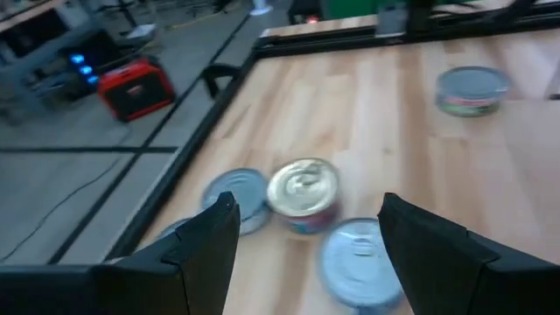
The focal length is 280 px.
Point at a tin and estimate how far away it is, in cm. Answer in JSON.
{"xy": [302, 192], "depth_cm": 32.4}
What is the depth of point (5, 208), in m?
1.97
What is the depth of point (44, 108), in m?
2.79
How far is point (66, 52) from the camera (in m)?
2.79
